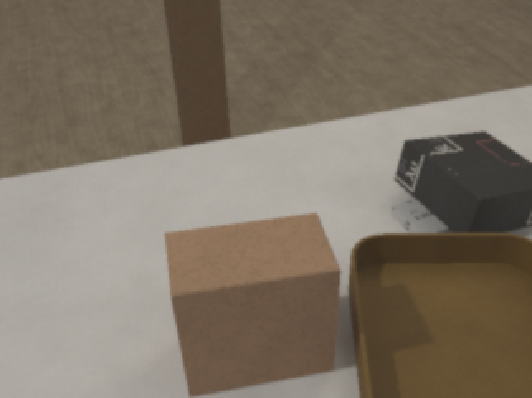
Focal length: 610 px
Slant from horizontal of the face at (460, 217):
81°
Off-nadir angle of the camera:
54°
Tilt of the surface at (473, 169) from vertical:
81°
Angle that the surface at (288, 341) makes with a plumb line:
0°
